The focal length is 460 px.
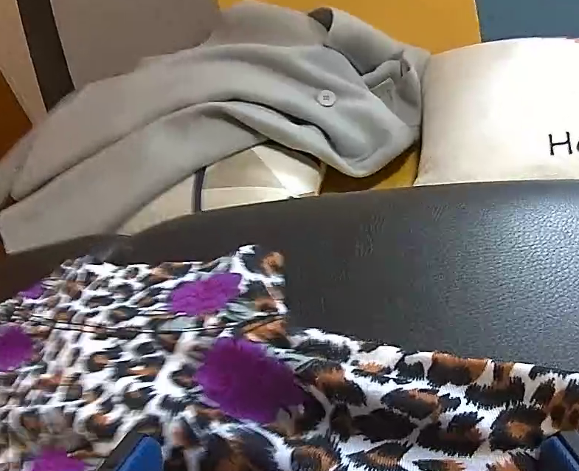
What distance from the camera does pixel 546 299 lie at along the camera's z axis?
0.445ft

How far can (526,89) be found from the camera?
0.393m

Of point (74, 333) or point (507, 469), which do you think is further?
point (74, 333)

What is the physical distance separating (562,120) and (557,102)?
0.024m

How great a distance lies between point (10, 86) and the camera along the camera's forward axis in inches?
44.90

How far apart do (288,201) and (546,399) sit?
0.161 m

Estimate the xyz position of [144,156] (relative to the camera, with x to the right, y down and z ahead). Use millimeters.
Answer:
(-170, -95, 509)

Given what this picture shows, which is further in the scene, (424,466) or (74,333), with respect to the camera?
(74,333)

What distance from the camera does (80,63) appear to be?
0.802 metres

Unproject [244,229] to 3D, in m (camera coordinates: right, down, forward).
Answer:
(-0.023, -0.003, 0.228)

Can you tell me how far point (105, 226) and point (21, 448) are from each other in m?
0.384

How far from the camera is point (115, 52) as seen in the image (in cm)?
76.6

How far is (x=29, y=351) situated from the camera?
19.6cm

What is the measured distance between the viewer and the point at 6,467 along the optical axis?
153 millimetres

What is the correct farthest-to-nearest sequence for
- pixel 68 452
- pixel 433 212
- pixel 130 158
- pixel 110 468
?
pixel 130 158 > pixel 433 212 > pixel 68 452 > pixel 110 468

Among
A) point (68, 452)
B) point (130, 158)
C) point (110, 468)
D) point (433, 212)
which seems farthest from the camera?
point (130, 158)

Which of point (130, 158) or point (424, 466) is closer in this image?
point (424, 466)

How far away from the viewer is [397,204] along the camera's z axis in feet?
0.662

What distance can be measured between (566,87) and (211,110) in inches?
14.94

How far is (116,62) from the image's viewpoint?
2.549 feet

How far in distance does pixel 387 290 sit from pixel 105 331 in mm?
121

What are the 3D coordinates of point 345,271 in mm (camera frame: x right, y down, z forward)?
(22, 14, 181)

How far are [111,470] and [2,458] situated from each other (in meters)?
0.122
